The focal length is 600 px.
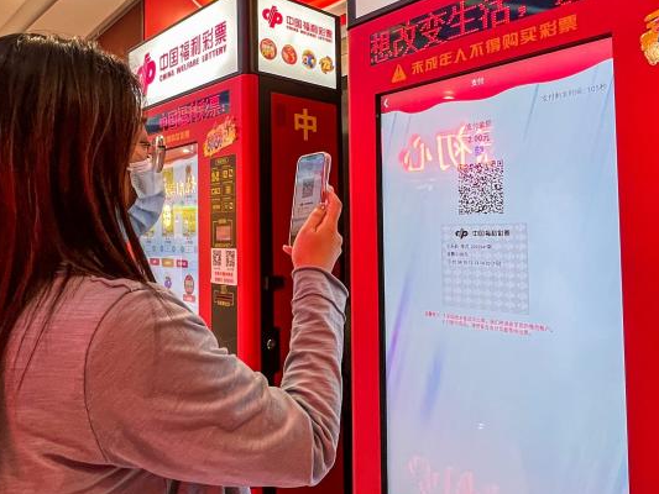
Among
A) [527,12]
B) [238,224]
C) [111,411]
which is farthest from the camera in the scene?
[238,224]

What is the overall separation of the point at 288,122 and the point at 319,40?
41cm

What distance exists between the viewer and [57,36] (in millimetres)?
975

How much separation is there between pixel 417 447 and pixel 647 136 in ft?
2.58

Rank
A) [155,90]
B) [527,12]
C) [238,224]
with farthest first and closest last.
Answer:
[155,90] > [238,224] > [527,12]

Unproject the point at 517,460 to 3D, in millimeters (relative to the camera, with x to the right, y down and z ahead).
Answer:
(346, 386, 1106)

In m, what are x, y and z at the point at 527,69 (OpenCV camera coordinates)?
(0.35, -0.32, 1.02)

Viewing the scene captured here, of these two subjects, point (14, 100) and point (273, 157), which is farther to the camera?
point (273, 157)

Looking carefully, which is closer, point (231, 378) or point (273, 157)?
point (231, 378)

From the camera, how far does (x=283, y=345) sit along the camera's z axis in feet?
7.37

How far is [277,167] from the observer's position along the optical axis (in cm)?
219

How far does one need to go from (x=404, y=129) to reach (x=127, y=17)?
14.4ft

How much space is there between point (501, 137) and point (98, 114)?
673 millimetres

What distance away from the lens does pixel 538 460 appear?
1069mm

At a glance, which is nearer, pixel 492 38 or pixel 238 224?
pixel 492 38

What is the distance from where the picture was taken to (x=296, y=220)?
4.70 ft

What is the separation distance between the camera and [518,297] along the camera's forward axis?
107 centimetres

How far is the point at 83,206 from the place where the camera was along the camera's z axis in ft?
3.02

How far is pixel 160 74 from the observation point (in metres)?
2.55

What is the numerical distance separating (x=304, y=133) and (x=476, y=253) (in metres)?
1.29

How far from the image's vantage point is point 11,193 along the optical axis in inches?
34.6

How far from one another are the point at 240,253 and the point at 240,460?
4.25ft

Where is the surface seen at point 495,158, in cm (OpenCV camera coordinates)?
(32, -17, 110)
